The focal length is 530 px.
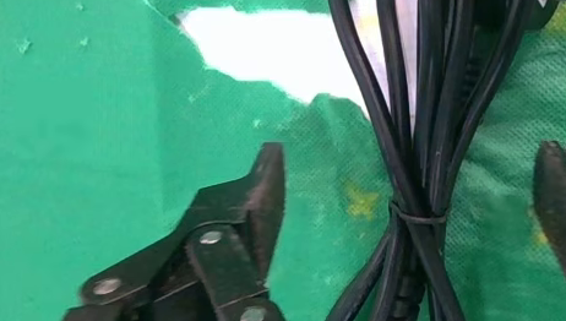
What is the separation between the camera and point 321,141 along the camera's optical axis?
0.200m

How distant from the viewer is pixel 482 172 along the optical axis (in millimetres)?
177

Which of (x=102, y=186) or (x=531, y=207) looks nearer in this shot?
(x=531, y=207)

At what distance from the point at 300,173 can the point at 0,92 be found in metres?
0.148

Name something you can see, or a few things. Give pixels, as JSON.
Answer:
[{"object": "power cord", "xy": [426, 65]}]

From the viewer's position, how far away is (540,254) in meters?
0.173

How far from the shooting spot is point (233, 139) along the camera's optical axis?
215mm

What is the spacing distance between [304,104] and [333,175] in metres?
0.029

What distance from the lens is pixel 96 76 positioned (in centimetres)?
23.9

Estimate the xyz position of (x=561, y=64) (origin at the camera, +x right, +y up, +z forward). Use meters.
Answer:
(0.090, 0.031, 0.159)

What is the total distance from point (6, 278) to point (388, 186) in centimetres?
20.2

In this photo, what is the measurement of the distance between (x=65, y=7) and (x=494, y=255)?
199 millimetres

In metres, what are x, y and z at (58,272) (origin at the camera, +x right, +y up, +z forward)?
(-0.102, -0.052, 0.271)

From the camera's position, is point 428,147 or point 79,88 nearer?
point 428,147

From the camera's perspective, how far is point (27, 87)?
0.838 ft

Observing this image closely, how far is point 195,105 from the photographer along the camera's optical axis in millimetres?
220

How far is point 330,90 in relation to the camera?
0.636ft
